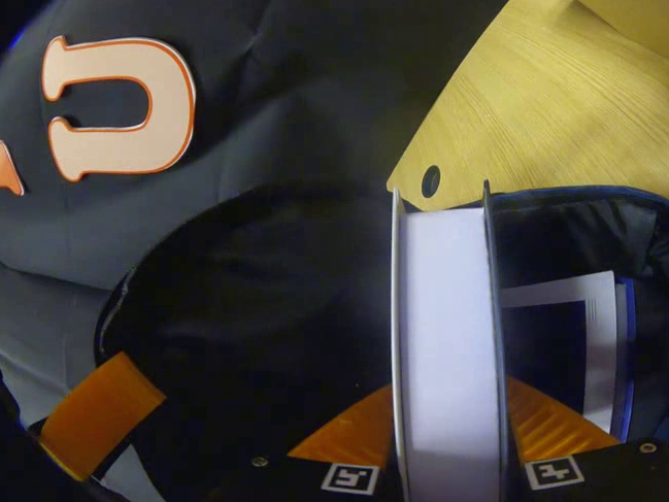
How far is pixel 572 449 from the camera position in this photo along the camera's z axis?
0.201 feet

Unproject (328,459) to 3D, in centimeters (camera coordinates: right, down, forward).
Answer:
(-0.8, 7.4, 8.6)

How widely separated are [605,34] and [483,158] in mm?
239

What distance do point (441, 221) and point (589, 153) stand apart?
0.22 m

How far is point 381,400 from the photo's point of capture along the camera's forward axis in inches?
4.92

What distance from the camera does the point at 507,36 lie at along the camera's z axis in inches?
12.57

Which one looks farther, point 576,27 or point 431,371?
point 576,27

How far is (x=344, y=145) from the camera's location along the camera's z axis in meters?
0.53

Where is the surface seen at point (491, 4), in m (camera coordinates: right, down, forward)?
(0.194, -0.426, 0.321)

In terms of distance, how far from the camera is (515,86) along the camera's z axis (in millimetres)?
312

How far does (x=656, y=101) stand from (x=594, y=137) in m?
0.08

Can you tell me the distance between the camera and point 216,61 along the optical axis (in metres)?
0.34

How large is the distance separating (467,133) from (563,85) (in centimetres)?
17.1

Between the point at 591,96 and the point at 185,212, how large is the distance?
633 mm

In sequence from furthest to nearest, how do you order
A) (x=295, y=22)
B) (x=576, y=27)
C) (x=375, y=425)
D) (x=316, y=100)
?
1. (x=316, y=100)
2. (x=295, y=22)
3. (x=576, y=27)
4. (x=375, y=425)

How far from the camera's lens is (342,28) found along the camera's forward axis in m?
0.34

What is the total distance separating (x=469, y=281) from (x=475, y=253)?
0.044 ft

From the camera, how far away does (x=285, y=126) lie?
1.533 ft

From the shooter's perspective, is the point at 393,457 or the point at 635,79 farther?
the point at 635,79

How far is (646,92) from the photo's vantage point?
14.8 cm

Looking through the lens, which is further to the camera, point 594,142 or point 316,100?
point 316,100

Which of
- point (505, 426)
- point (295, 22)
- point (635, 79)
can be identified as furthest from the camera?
point (295, 22)

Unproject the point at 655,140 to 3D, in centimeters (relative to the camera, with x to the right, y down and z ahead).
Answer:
(24.2, -10.2, 15.1)
